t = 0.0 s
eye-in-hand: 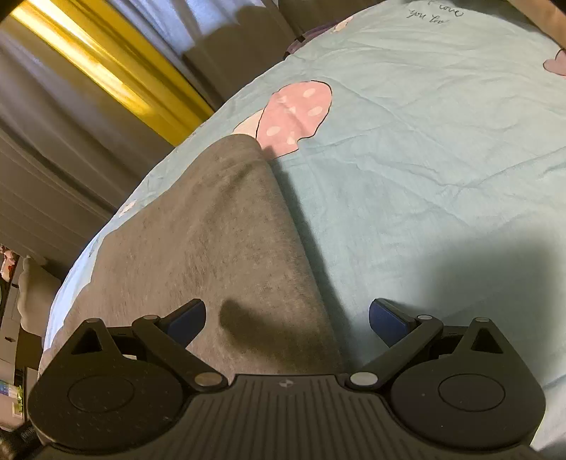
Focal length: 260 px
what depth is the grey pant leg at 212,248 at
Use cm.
17.0 cm.
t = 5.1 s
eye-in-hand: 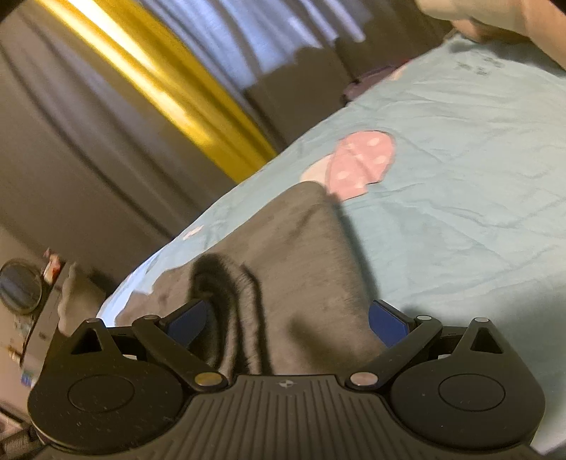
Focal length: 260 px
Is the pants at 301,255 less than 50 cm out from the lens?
Yep.
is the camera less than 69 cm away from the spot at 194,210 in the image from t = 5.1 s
Nope.
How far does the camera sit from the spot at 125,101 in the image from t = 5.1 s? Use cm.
90.6 cm.
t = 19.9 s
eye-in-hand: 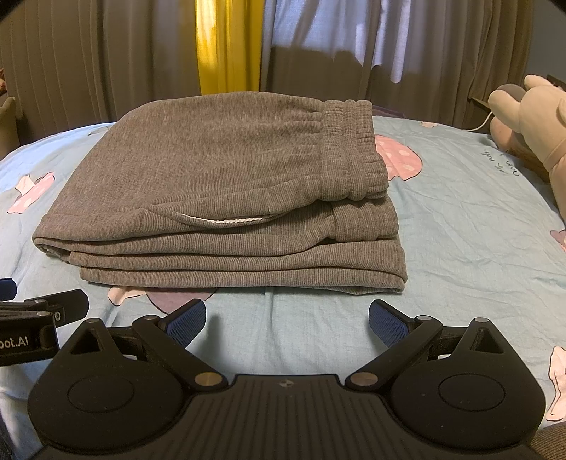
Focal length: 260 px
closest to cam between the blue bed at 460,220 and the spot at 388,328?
The spot at 388,328.
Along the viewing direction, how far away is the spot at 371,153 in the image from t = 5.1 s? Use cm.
30.7 cm.
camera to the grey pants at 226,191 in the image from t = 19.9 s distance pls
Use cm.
18.5 cm.
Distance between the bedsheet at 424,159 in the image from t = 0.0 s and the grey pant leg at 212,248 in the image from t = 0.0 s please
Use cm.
16.1 cm.
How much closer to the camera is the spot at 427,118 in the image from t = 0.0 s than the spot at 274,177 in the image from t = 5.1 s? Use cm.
29.2 cm.
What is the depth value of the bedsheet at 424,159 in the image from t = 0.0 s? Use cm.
16.3 cm.
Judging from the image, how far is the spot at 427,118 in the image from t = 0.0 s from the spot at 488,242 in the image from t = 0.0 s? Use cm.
11.2 cm.
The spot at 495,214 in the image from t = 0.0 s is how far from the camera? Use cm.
12.2 cm.
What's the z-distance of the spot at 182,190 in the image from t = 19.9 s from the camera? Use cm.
21.2 cm.
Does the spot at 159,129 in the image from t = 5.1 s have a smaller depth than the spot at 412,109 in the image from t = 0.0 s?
Nope.
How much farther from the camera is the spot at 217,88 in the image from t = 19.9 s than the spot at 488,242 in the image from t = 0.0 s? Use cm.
84.7 cm.
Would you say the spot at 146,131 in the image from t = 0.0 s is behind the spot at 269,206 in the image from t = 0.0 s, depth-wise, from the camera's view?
Yep.
